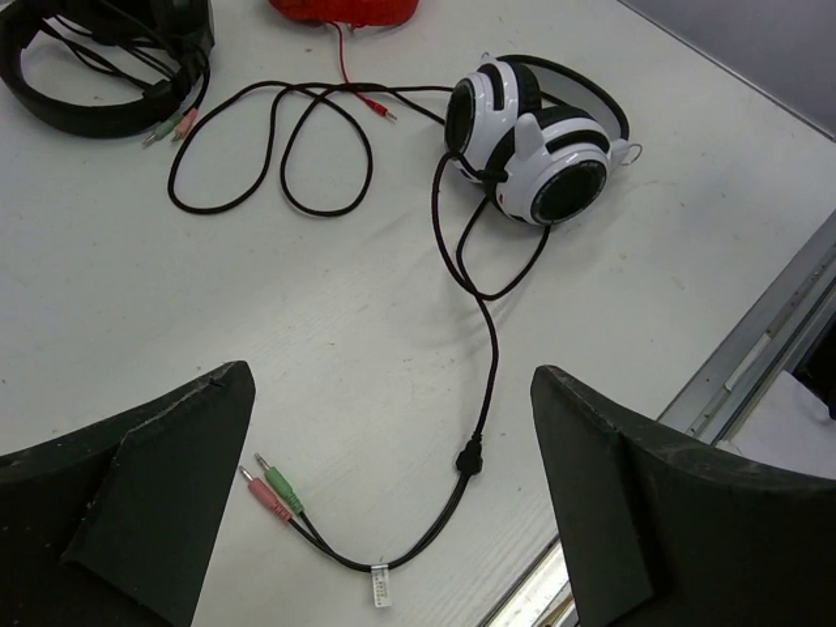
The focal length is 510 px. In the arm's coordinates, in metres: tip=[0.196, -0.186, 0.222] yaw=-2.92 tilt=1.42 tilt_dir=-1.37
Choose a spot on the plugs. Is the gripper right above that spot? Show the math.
Plugs: pixel (272, 494)
Going straight down, the gripper lands at: (356, 508)
Gap right in the image: about -0.054 m
Gap up in the image: about 0.006 m
Image right, in the arm's axes = (cos(yaw), sin(yaw)) = (cos(-2.92), sin(-2.92)) = (-0.976, -0.220)
Image up, in the arm's axes = (-sin(yaw), cos(yaw)) = (0.220, -0.976)
Move = gap right * image right + gap up * image up = -0.054 * (-0.976, -0.220) + 0.006 * (0.220, -0.976) = (0.054, 0.006) m
Target = tip + move = (0.196, -0.186) + (0.054, 0.006) = (0.250, -0.180) m
Length of the move = sqrt(0.054^2 + 0.006^2) = 0.054 m
Lined up (within 0.02 m)? 0.054 >= 0.02, so no
